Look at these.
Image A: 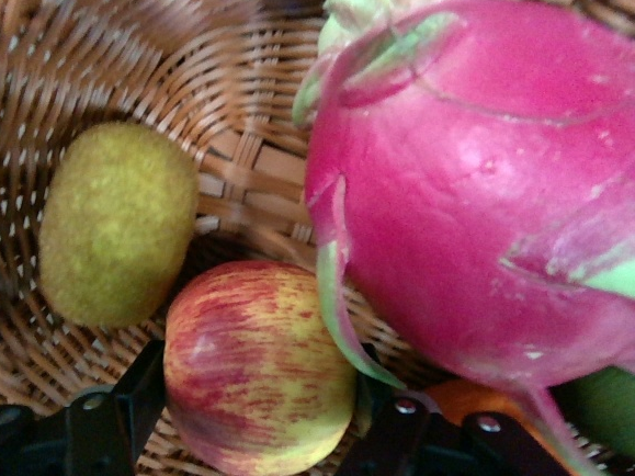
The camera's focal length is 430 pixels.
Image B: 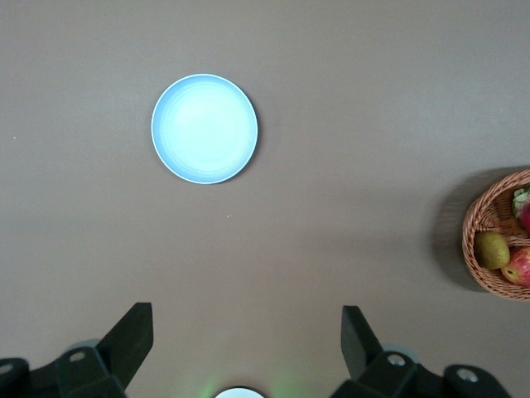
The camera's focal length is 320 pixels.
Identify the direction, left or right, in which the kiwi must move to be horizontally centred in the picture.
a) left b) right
a) left

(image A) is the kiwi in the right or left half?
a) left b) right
a) left

